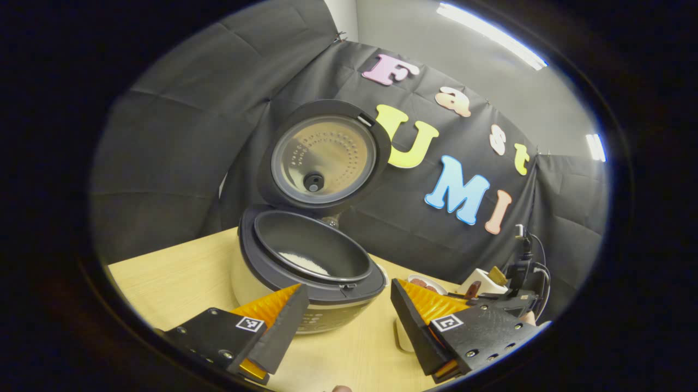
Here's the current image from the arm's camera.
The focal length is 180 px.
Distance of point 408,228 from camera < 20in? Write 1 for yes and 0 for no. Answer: 0
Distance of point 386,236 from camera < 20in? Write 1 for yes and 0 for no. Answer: 0
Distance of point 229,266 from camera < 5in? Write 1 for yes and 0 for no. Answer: 0
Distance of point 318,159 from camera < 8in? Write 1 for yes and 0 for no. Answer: 0
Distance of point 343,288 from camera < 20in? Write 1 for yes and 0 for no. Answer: 1
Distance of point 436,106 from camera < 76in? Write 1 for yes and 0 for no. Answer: 1
